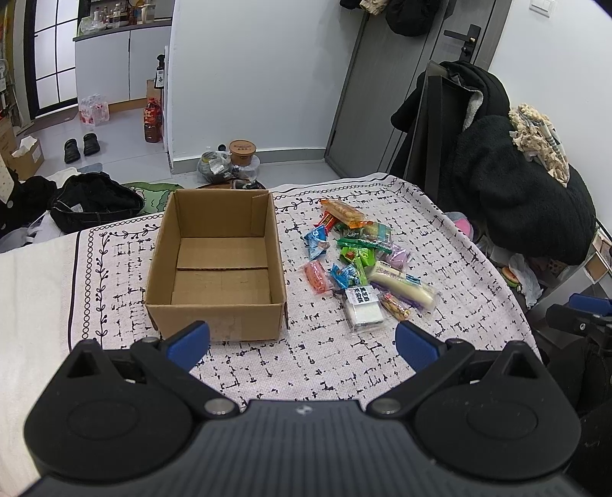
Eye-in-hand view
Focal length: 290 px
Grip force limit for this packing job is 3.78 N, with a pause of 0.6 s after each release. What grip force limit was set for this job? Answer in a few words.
3.78 N
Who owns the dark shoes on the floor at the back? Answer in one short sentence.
The photo can't tell us who owns them.
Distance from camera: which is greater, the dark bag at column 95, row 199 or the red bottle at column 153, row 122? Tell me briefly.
Looks like the red bottle.
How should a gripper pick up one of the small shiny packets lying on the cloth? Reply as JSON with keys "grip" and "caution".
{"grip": "pinch it gently across its narrow side", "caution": "avoid squeezing hard, as the wrapper or contents could be crushed"}
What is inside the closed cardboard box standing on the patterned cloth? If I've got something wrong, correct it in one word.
Open
